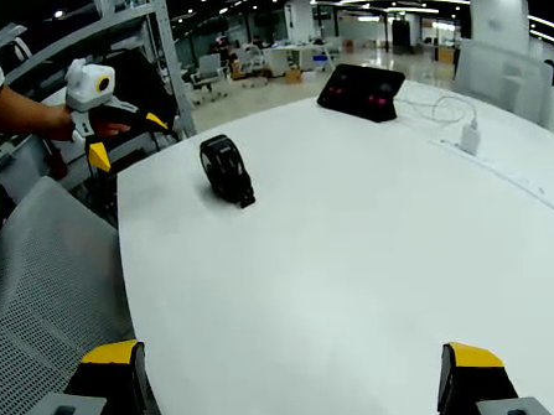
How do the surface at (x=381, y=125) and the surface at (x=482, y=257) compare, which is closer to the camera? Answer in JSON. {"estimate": "surface at (x=482, y=257)"}
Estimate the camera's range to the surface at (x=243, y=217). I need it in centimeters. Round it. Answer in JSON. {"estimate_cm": 35}
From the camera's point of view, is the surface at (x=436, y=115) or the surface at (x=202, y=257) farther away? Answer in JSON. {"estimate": "surface at (x=436, y=115)"}
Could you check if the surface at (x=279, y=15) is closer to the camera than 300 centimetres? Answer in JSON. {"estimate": false}
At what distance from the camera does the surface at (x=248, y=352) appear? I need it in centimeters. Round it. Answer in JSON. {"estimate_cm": 19}
